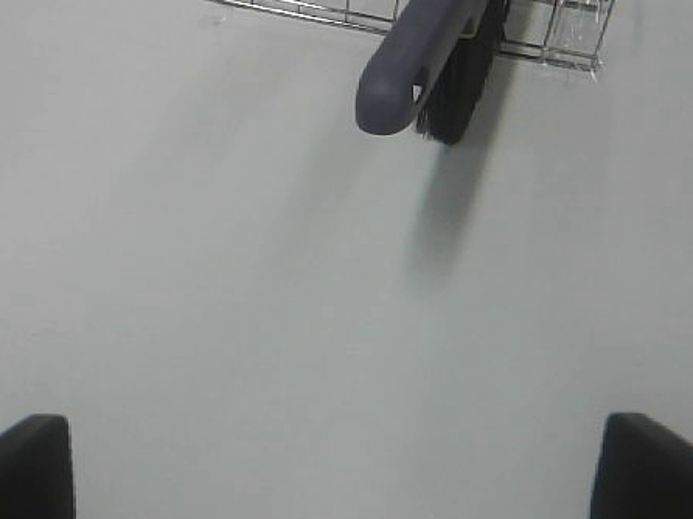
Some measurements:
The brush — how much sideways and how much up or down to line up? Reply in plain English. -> I'd say 0.052 metres to the right and 0.050 metres up.
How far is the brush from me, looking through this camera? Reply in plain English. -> 0.357 metres, roughly.
